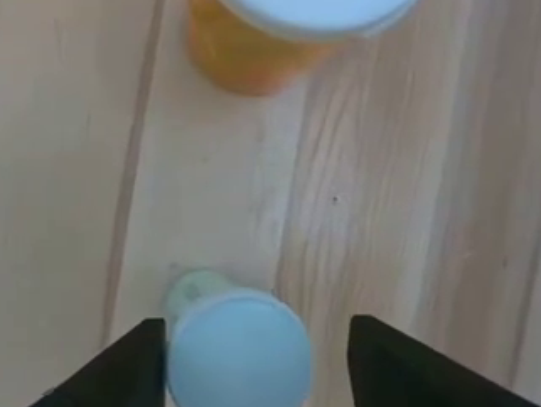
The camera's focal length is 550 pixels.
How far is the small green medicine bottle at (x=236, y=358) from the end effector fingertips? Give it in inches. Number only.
0.6
